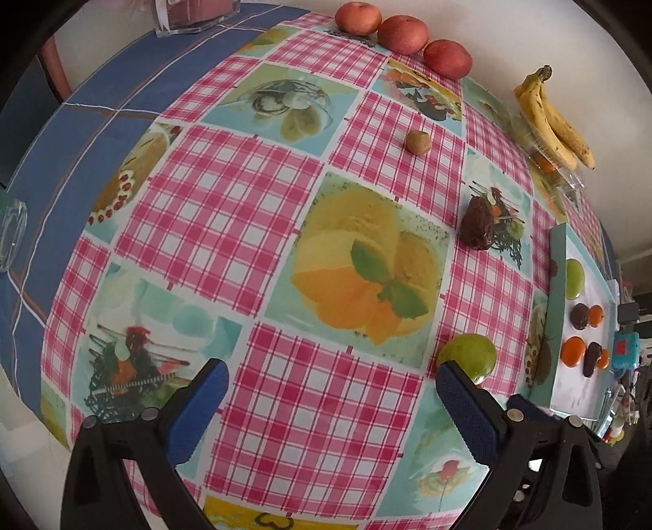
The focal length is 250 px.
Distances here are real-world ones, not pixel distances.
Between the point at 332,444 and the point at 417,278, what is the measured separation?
131 mm

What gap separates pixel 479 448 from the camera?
0.062 m

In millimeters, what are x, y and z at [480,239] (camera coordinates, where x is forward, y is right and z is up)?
(173, 120, 38)

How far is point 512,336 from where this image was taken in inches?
7.58

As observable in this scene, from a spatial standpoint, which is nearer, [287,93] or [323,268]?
[323,268]

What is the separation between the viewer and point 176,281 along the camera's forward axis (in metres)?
0.139

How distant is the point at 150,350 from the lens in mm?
126

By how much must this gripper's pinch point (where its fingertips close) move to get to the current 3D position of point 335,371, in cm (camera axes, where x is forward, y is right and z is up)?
(2.1, 0.4, -1.8)

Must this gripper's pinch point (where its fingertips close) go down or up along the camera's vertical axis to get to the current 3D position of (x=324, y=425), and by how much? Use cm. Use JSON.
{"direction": "down", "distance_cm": 5.3}

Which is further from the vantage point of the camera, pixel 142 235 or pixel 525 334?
pixel 525 334

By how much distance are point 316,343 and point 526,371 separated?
0.738 feet

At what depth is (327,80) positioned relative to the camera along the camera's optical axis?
19.5 centimetres

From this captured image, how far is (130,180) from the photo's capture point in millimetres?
139

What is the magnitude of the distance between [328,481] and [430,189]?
242mm

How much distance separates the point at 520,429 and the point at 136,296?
8.20 inches

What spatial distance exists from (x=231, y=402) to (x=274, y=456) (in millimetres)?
44

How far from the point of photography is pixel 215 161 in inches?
6.20

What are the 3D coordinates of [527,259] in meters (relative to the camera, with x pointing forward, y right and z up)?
(0.216, 0.221, 0.031)

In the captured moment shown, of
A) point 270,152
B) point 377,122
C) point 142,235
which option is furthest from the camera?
point 377,122

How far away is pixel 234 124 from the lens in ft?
0.544

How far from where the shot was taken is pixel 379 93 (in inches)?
8.10

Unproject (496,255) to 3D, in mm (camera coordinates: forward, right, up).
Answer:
(202, 160, 30)

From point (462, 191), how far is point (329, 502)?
0.287 m

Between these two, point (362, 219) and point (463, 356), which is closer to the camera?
point (463, 356)

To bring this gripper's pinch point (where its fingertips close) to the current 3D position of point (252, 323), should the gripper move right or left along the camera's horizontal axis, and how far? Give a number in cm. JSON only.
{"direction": "left", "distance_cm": 4.7}

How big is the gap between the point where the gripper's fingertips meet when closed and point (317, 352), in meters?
0.023

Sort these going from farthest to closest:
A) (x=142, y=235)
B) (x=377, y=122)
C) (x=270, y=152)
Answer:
1. (x=377, y=122)
2. (x=270, y=152)
3. (x=142, y=235)
